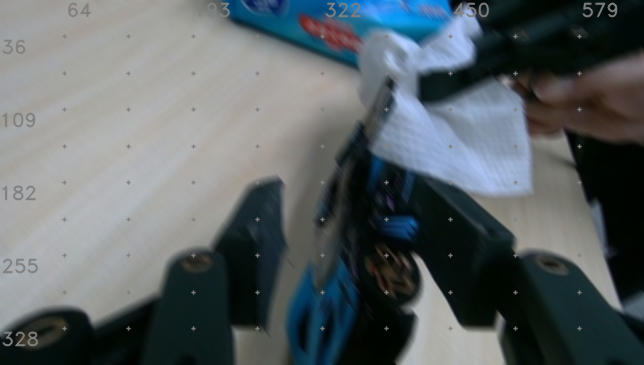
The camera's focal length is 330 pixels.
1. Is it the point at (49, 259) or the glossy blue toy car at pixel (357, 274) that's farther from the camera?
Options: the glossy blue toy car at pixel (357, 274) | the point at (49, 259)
the point at (49, 259)
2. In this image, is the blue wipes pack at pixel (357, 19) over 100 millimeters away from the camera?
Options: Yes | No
Yes
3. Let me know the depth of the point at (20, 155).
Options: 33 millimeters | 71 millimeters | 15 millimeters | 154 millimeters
154 millimeters
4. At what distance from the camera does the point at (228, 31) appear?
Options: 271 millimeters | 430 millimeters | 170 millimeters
271 millimeters
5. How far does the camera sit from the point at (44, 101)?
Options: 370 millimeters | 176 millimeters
176 millimeters
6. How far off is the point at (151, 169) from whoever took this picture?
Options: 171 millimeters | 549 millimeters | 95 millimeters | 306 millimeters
171 millimeters
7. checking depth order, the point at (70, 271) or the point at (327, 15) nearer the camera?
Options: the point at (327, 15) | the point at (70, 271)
the point at (70, 271)
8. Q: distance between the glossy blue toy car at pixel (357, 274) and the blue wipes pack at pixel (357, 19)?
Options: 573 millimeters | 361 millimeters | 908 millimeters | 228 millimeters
228 millimeters
